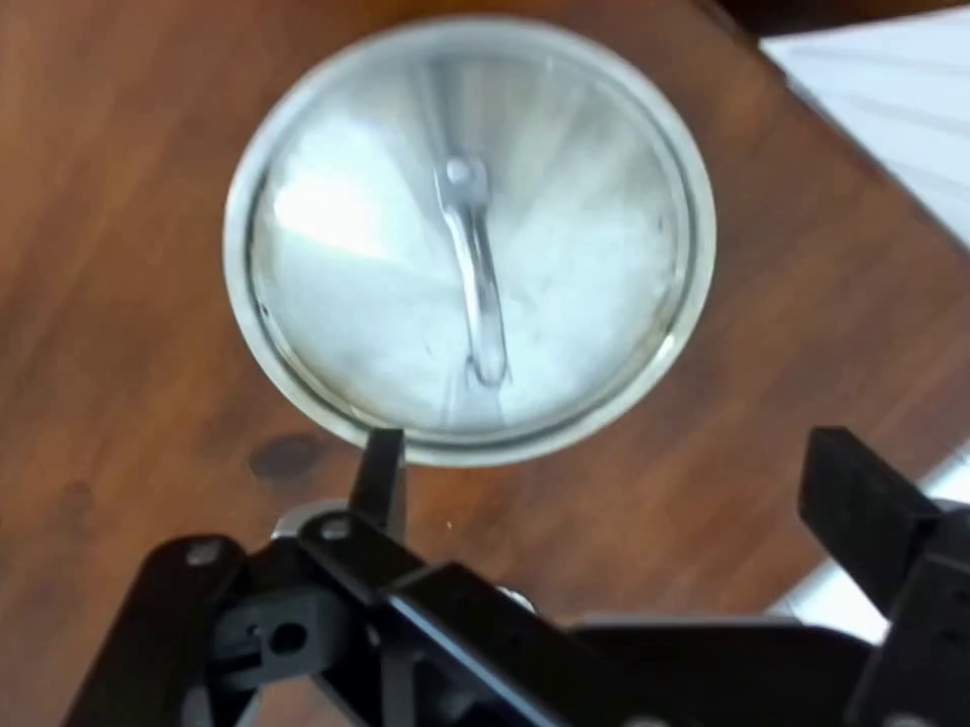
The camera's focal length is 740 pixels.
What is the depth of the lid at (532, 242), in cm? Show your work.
Physical span ≈ 19.6 cm
Endpoints: (225, 242), (712, 242)
Span in pixels = 712 - 225 = 487 px
Depth = focal length × physical span / span in pixels = 740 × 19.6 / 487 = 29.8 cm
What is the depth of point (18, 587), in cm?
39.1
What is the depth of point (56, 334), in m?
0.32
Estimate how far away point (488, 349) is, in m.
0.33
